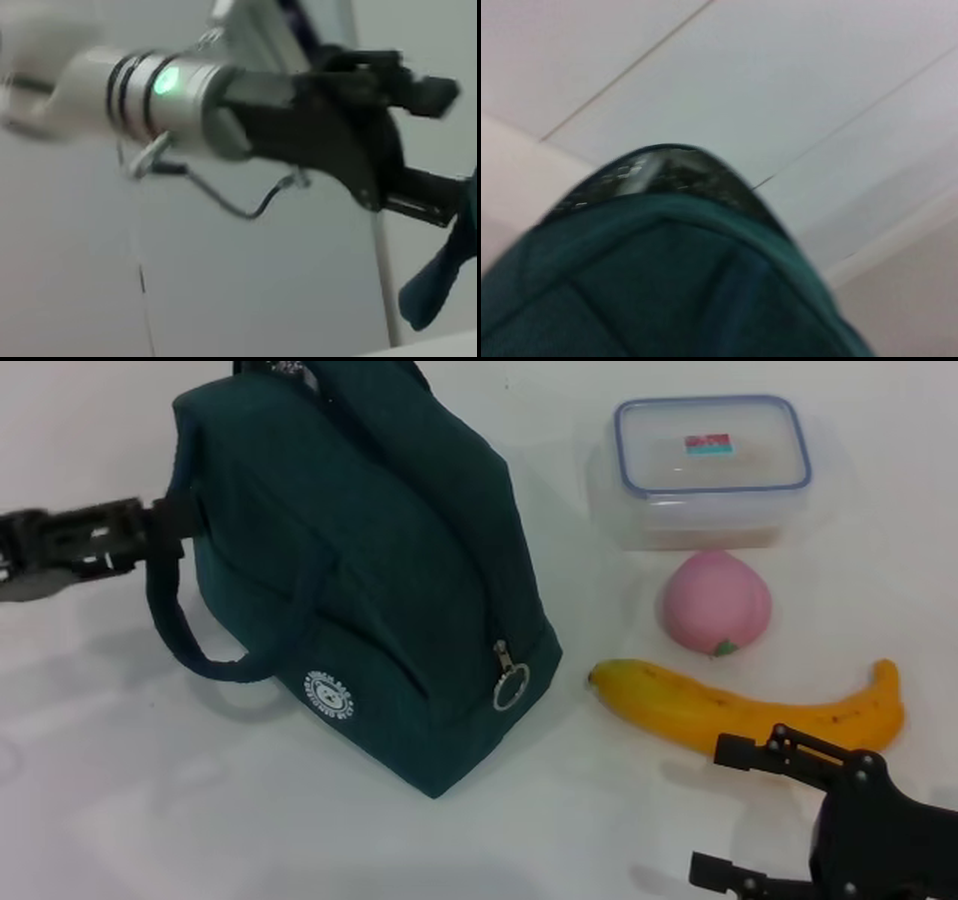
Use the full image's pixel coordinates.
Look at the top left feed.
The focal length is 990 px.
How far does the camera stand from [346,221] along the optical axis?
1.554 meters

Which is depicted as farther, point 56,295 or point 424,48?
point 56,295

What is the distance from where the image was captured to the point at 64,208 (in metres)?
1.512

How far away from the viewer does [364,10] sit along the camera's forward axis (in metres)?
1.441

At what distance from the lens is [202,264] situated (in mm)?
1536

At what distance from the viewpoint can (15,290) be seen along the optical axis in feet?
4.960

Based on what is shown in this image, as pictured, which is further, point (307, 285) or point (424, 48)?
point (307, 285)

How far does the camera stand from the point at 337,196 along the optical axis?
1550 millimetres

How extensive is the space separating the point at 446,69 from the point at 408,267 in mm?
382

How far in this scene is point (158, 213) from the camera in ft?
5.005

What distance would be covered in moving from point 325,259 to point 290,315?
0.101 meters

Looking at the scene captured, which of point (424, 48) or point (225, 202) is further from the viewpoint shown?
point (225, 202)

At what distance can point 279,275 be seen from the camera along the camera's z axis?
5.079 ft

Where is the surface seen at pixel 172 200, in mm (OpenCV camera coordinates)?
(-98, 33, 1527)

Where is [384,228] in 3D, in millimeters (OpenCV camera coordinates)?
(228, 79, 1543)

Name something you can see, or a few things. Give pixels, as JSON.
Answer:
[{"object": "strap", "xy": [436, 278]}]

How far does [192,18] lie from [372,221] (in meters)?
0.421

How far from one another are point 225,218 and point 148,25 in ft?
1.029
